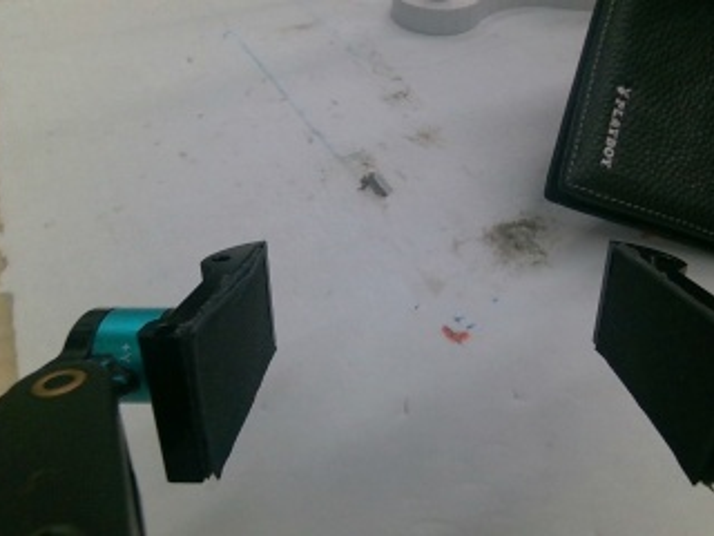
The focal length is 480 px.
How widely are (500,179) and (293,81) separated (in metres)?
0.129

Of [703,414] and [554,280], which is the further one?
[554,280]

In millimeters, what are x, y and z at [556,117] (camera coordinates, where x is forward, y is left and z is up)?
(241, -103, 77)

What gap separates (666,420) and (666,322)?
0.68 inches

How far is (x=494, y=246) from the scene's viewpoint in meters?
0.185

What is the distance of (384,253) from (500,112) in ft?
0.378

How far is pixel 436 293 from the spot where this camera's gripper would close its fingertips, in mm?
61

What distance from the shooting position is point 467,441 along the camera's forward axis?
0.450 ft

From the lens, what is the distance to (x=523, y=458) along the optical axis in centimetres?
13.3

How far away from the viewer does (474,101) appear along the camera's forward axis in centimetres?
25.1

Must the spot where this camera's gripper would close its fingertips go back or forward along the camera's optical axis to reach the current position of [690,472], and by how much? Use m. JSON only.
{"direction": "back", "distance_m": 0.037}

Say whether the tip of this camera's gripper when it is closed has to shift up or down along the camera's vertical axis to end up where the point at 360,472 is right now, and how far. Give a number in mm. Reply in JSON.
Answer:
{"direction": "down", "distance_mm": 50}

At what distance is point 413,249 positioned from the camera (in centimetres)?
18.5

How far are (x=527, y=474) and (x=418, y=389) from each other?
39mm

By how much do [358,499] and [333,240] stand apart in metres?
0.095

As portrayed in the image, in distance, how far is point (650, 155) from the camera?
175mm

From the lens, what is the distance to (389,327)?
16.3cm

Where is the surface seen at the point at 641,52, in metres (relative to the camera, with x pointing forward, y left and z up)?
(0.185, -0.114, 0.087)

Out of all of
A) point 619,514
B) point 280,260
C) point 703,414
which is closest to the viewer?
point 703,414

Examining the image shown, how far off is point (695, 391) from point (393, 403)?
86mm

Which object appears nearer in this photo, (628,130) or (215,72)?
(628,130)

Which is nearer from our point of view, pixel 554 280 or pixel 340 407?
pixel 340 407

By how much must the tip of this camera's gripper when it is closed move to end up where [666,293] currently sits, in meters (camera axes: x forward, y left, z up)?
(-0.031, -0.036, 0.002)

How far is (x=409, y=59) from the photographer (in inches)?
11.01

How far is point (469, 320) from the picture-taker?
0.164 metres

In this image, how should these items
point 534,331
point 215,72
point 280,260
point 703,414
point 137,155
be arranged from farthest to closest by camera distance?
1. point 215,72
2. point 137,155
3. point 280,260
4. point 534,331
5. point 703,414

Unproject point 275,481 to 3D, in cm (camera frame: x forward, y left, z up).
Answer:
(13.2, 2.2, -5.7)
